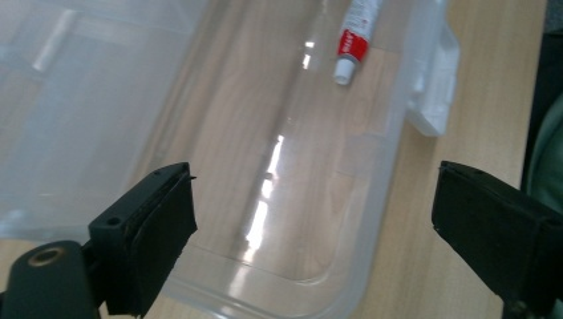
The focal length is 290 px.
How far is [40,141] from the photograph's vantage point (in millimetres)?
280

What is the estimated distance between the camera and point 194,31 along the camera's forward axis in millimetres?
296

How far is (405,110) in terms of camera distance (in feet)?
0.528

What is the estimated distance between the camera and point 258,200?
0.801 feet

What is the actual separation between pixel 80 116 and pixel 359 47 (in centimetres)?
27.3

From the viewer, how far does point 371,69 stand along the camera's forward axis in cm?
25.9

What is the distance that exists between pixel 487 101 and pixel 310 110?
0.149m

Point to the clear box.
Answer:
[279, 165]

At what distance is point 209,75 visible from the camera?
280 mm

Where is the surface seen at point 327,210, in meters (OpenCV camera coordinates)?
(0.037, 0.041, 0.236)

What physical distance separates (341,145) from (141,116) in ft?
0.628

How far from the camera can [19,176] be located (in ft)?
0.894

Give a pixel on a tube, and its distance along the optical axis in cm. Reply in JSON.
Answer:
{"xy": [356, 36], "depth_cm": 24.8}

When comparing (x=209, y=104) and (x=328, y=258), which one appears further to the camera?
(x=209, y=104)

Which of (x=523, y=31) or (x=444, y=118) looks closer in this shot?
(x=444, y=118)

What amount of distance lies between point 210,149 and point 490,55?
0.259 m

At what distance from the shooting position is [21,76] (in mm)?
307

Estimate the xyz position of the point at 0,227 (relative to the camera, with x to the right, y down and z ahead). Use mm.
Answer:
(-255, 62, 260)

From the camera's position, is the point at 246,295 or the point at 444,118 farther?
the point at 246,295
